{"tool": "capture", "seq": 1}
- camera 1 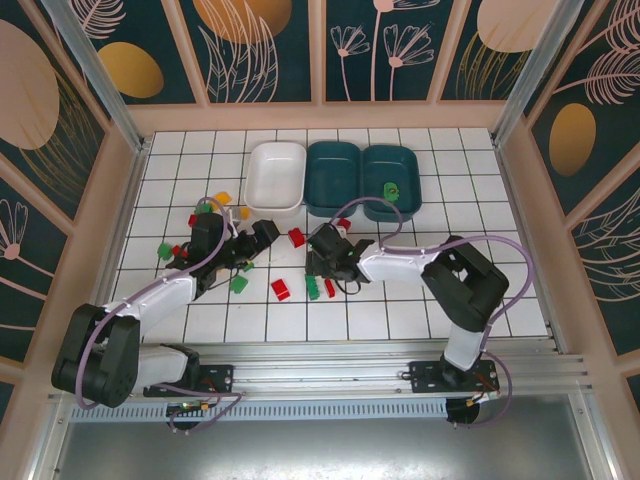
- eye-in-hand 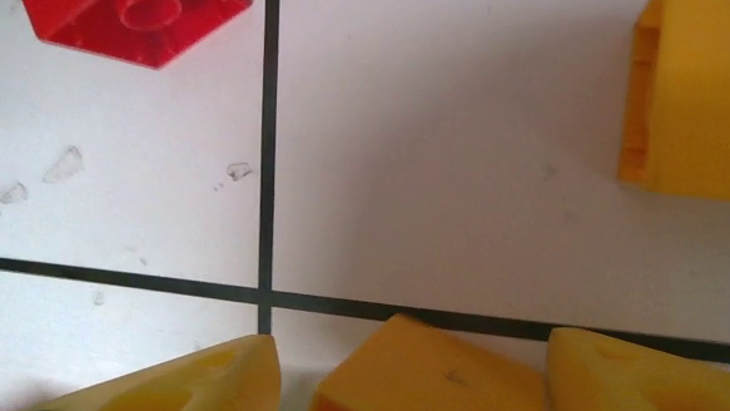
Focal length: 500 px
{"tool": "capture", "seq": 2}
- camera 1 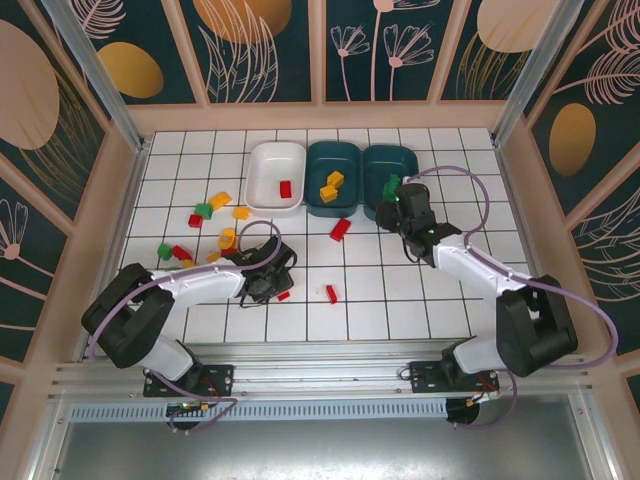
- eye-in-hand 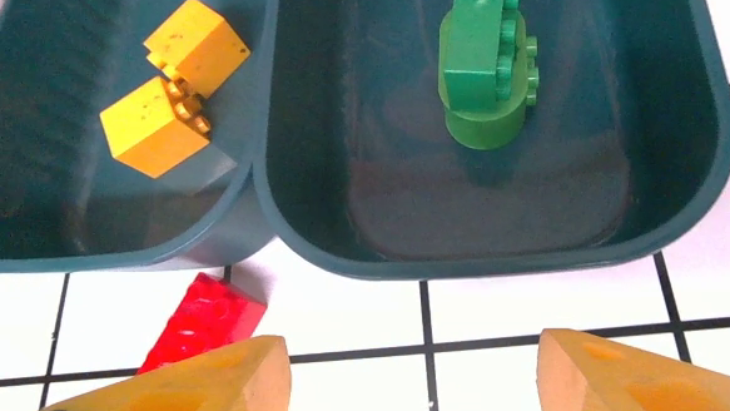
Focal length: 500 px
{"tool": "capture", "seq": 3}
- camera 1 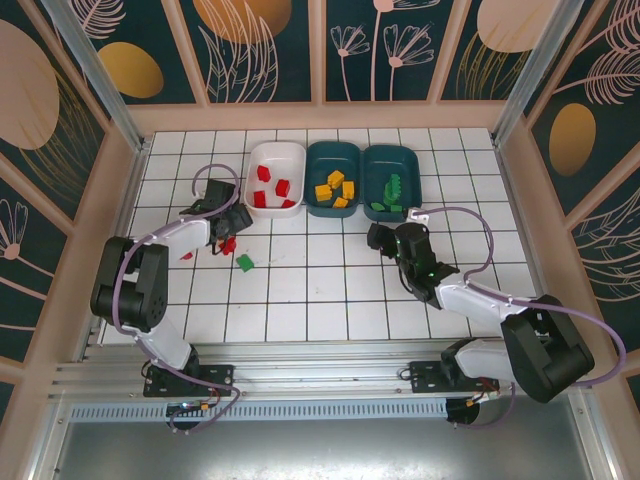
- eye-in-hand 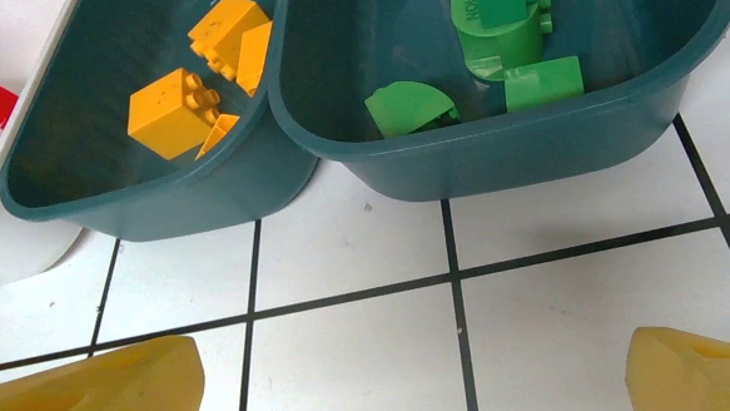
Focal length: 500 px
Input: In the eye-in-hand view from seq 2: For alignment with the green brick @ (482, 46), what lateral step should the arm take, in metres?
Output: right: 0.028
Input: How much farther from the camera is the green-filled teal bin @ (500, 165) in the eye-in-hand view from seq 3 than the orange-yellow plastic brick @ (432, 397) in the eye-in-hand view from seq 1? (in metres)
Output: 0.102
